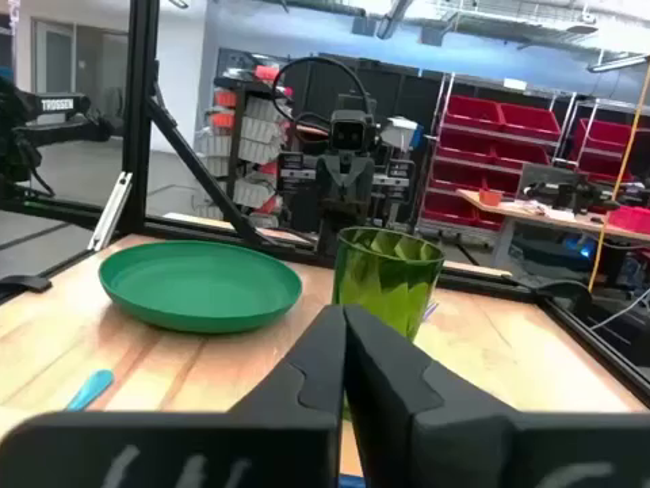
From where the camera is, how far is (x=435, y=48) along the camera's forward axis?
4.711m

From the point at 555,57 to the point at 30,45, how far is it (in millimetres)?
5472

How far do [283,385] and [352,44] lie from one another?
16.881 ft

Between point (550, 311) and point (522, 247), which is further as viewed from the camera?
point (522, 247)

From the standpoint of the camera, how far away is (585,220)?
2.414 metres

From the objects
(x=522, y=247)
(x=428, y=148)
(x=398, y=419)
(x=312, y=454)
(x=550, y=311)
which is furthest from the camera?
(x=428, y=148)

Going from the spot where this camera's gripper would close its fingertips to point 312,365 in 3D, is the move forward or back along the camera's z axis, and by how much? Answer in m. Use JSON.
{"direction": "back", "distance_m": 0.038}

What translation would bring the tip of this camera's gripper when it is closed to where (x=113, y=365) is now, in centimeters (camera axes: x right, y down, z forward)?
(-19.9, 9.3, 28.1)

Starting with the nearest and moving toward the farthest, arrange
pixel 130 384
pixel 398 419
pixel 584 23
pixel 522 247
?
1. pixel 398 419
2. pixel 130 384
3. pixel 522 247
4. pixel 584 23

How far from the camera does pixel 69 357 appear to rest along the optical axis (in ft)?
1.282

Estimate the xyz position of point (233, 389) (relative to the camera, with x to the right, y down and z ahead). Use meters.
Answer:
(-0.084, 0.132, 0.393)

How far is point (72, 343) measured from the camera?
410 millimetres

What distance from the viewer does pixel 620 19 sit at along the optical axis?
434.0 centimetres

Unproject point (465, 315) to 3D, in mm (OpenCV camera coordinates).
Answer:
(205, 105, 659)

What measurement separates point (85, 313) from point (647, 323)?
114.88 inches

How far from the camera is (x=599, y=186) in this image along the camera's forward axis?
8.651 feet

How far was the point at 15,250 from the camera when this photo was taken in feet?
9.150

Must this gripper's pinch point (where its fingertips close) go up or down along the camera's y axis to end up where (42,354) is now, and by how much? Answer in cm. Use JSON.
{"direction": "down", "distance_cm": 8.3}

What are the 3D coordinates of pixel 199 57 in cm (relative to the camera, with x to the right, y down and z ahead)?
(-133.6, -197.8, 456.5)

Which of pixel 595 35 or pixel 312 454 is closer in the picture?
pixel 312 454

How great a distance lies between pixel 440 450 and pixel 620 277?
381.6 cm

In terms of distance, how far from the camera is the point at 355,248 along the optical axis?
34.4 cm

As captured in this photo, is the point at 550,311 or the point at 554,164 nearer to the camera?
the point at 550,311

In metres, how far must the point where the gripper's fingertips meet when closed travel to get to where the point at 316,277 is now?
0.592

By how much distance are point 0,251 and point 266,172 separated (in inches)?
69.17

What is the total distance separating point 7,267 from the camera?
252.2 centimetres

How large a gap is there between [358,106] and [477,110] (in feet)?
11.596
